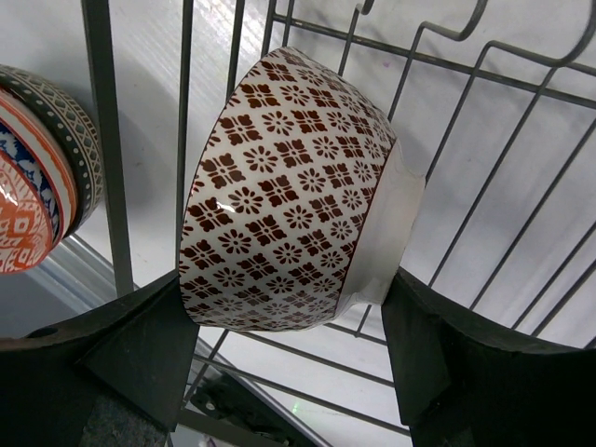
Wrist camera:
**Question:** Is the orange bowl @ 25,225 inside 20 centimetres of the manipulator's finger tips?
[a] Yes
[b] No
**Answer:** a

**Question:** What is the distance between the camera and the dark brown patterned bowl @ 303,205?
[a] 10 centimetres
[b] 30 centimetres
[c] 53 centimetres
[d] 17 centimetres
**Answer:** a

